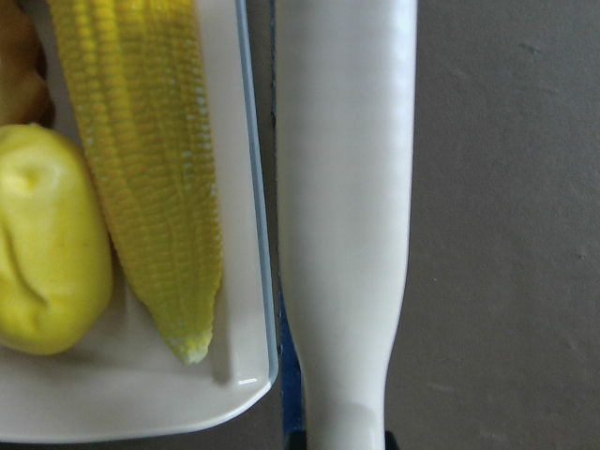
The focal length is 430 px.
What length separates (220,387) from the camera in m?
0.213

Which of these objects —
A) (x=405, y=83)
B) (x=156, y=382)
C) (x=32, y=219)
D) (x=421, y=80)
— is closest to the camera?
(x=405, y=83)

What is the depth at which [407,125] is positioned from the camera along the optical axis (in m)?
0.123

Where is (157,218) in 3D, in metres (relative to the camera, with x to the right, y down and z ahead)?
(-0.055, -0.002, 0.166)

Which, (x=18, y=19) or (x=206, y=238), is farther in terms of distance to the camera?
(x=18, y=19)

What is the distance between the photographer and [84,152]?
0.543ft

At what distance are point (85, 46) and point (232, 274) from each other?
112 mm

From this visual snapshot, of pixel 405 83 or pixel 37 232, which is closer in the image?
pixel 405 83

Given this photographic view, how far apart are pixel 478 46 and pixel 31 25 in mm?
207

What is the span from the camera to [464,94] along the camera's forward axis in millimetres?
192

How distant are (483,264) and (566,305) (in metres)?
0.041

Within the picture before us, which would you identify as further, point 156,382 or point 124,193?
point 156,382

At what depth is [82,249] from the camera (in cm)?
16.7

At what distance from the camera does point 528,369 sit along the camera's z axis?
201 millimetres

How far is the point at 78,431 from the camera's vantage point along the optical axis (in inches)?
7.62

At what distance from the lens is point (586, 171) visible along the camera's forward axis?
0.188 m

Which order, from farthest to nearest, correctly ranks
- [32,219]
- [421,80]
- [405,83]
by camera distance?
[421,80] → [32,219] → [405,83]

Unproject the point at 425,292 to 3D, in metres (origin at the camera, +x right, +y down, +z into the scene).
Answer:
(0.058, 0.032, 0.203)

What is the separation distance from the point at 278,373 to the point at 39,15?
0.211 m

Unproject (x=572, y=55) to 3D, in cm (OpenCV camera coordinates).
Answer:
(11.6, -7.2, 18.4)

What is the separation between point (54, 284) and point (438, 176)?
16.4cm

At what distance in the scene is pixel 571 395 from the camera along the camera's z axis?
0.654 ft

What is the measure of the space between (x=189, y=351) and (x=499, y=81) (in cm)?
17.8
